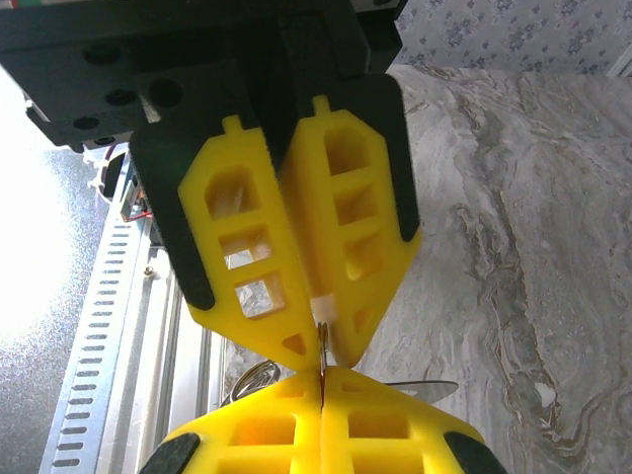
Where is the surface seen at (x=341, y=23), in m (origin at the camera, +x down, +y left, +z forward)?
(-0.046, -0.006, 0.085)

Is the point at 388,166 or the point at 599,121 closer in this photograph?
the point at 388,166

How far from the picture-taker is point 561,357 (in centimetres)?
38.1

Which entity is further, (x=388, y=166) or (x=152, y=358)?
(x=152, y=358)

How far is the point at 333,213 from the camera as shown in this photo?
88 mm

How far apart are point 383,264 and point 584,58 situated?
0.87 m

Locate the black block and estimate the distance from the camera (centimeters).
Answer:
(82,67), 7.6 centimeters

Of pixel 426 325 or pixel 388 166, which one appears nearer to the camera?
pixel 388 166

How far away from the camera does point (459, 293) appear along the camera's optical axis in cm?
41.1

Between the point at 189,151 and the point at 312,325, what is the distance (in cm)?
4.6

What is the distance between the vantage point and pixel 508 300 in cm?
41.2

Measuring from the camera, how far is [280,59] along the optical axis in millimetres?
85

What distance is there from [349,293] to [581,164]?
599 mm

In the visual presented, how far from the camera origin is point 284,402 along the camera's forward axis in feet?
0.24

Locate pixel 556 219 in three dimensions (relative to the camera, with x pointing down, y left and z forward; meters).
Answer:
(-0.022, -0.298, 0.486)

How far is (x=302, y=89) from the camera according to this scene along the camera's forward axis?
0.271 feet

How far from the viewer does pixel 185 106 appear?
77mm

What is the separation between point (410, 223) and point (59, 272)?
1.297 ft
